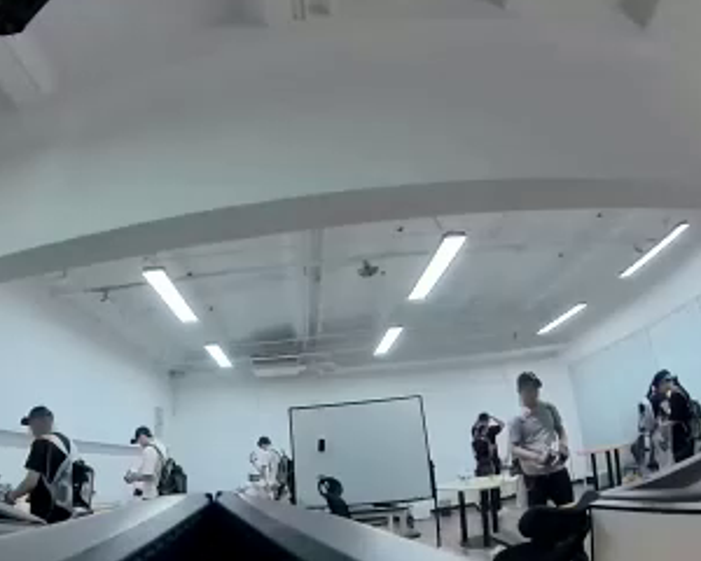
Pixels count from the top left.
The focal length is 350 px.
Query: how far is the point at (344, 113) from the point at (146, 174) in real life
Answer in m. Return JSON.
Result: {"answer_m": 0.91}
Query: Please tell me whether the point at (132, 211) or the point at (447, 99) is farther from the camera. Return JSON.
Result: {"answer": "point at (447, 99)"}
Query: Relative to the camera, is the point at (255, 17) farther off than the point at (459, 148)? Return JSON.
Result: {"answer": true}
